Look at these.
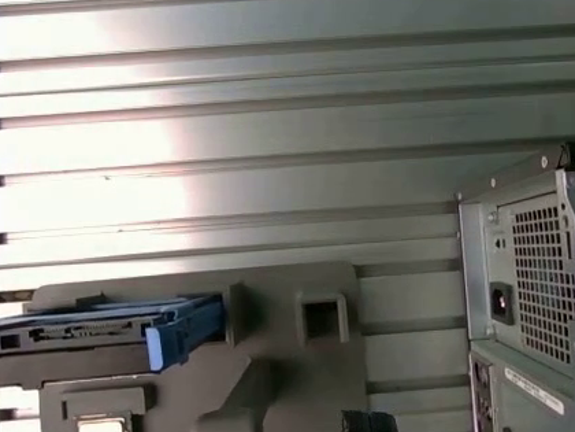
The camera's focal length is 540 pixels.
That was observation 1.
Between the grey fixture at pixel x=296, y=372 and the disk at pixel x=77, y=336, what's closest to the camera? the disk
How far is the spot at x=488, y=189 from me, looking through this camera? 295mm
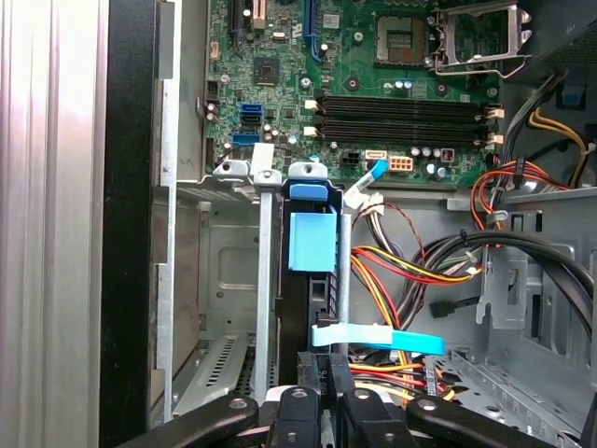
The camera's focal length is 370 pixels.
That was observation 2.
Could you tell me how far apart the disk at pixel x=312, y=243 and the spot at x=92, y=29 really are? 299mm
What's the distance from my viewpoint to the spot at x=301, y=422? 96mm
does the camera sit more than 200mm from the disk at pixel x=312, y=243 no
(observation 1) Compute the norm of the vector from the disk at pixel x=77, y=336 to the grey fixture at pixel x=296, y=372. 175mm
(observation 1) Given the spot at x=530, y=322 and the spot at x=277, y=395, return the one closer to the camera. the spot at x=530, y=322
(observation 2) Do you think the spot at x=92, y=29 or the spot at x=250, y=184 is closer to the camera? the spot at x=250, y=184
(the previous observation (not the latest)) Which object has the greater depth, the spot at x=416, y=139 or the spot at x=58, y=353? the spot at x=416, y=139
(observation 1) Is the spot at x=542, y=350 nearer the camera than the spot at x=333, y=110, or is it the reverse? the spot at x=542, y=350
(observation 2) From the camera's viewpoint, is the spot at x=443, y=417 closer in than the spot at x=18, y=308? yes
